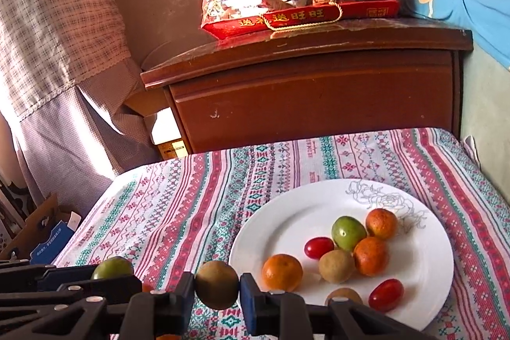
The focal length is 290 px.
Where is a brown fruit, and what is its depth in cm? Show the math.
Location: (218, 285)
Opposite edges: (216, 260), (216, 310)
Apparent span = 310 − 260 = 50 px
Real span ≈ 2.4 cm
Distance = focal length × real span ÷ apparent span = 290 × 2.4 ÷ 50 = 13.9 cm
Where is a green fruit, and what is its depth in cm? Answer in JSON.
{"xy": [348, 232], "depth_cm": 23.1}
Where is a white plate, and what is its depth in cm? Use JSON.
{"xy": [426, 261], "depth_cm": 19.8}
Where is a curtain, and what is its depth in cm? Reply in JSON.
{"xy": [63, 65], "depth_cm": 50.2}
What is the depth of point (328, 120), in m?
0.386
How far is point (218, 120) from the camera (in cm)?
43.9
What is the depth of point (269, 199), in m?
0.335
